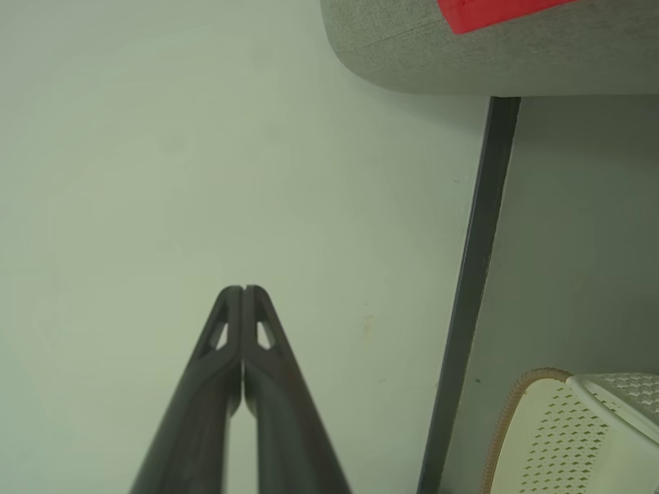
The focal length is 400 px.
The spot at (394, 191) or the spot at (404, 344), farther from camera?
spot at (404, 344)
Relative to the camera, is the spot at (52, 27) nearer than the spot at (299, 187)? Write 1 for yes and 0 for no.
1
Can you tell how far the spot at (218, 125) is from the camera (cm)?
53.3
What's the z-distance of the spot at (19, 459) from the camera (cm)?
59.1
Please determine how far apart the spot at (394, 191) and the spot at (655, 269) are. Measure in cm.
31.6
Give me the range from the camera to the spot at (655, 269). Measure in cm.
48.7
